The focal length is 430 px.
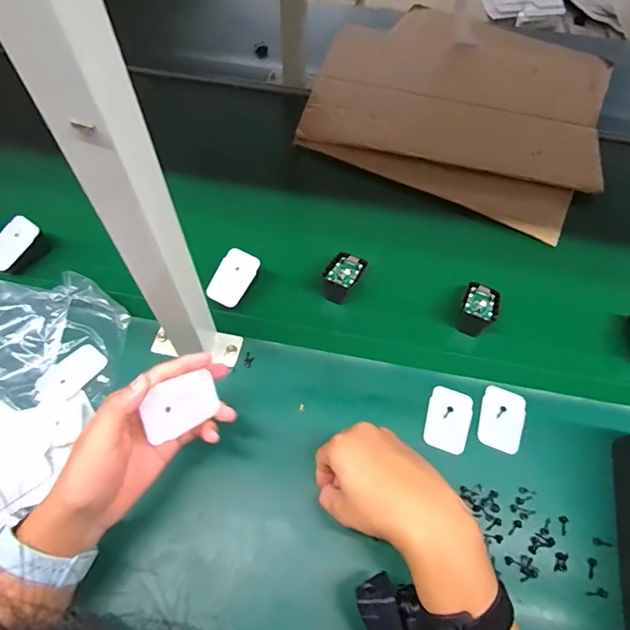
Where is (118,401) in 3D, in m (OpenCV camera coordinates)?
(-0.144, 0.064, 0.318)

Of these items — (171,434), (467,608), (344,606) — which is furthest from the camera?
(344,606)

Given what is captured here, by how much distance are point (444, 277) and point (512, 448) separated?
0.24 m

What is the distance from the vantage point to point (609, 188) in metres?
1.00

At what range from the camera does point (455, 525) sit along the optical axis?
30.5cm

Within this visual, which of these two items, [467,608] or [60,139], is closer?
[60,139]

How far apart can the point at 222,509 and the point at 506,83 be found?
2.723 ft

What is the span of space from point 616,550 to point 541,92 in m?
0.72

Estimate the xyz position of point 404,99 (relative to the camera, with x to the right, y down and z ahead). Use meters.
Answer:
(0.147, -0.352, 0.705)

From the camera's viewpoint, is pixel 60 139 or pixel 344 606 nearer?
pixel 60 139

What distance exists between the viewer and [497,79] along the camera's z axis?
78.5cm

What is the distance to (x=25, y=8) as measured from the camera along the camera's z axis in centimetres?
19.0

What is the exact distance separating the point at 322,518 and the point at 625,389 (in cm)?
38.2

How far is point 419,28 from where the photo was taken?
0.86m

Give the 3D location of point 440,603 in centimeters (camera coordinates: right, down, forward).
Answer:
(8.5, 19.6, 29.4)

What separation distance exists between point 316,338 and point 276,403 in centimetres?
9.7

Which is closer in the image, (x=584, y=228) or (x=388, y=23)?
(x=388, y=23)

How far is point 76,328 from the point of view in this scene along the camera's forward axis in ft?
1.66

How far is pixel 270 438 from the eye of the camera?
0.45 m

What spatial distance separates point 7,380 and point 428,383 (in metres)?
0.45

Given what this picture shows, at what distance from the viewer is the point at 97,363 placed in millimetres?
487

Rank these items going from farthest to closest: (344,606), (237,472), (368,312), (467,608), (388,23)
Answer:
(388,23) > (368,312) > (237,472) > (344,606) > (467,608)

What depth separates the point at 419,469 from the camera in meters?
0.33
